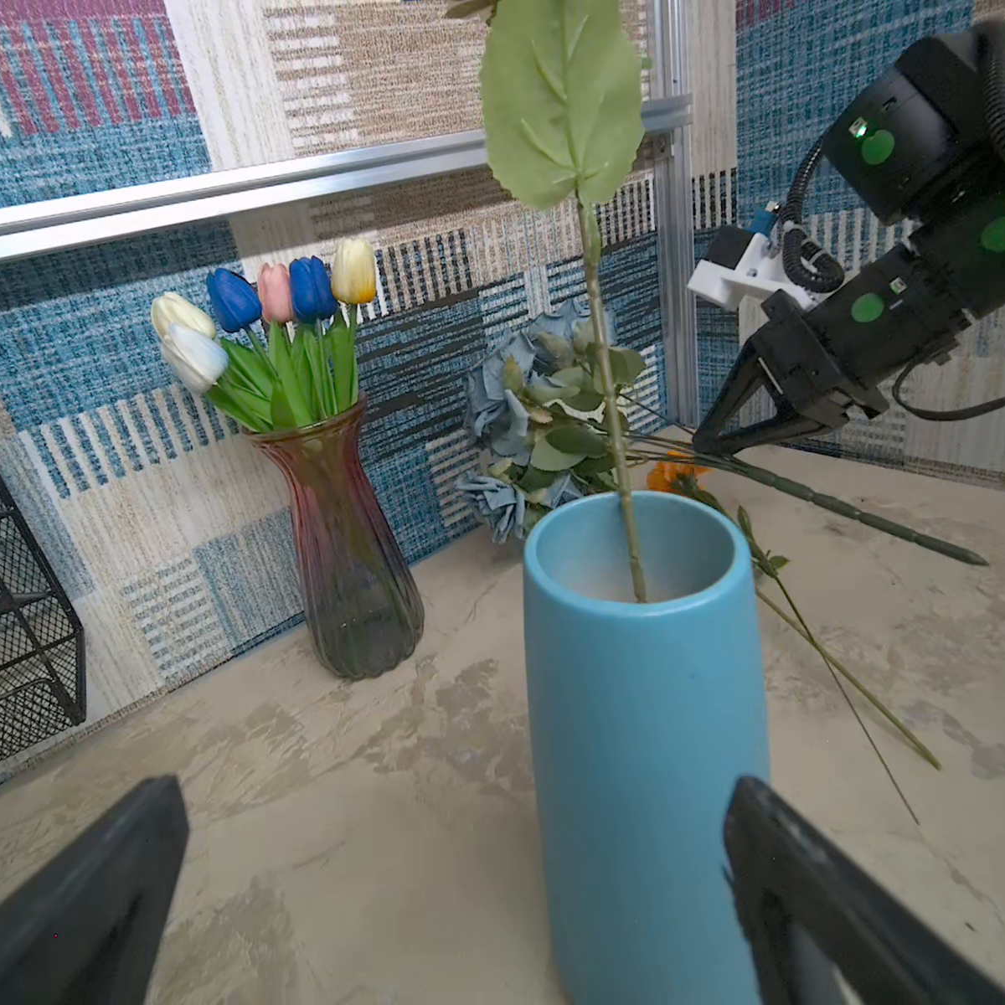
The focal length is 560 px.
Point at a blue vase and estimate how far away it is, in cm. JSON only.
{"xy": [644, 675], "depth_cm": 16.1}
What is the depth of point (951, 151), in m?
0.286
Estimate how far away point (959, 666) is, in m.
0.377
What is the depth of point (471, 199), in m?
0.623
